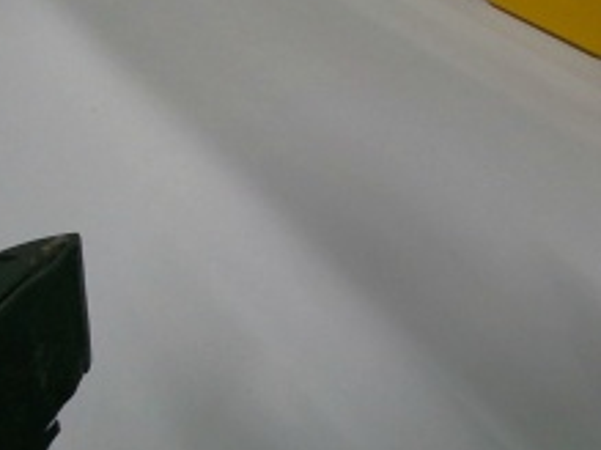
Prompt: From this vantage point, how far off is the spot at (445, 245)?
Response: From the viewpoint of this photo, the spot at (445, 245) is 15.9 centimetres away.

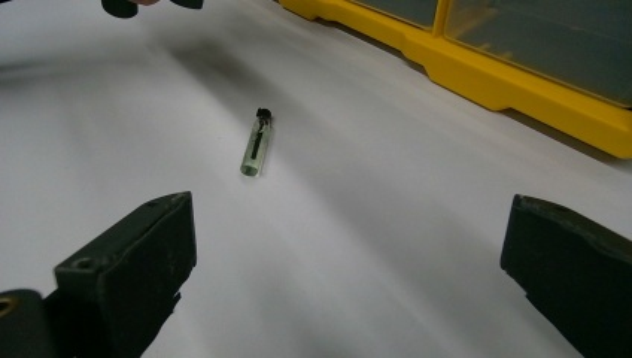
Prompt: From this vantage point, how far off is the spot at (452, 187)?
Response: From the viewpoint of this photo, the spot at (452, 187) is 16.9 centimetres away.

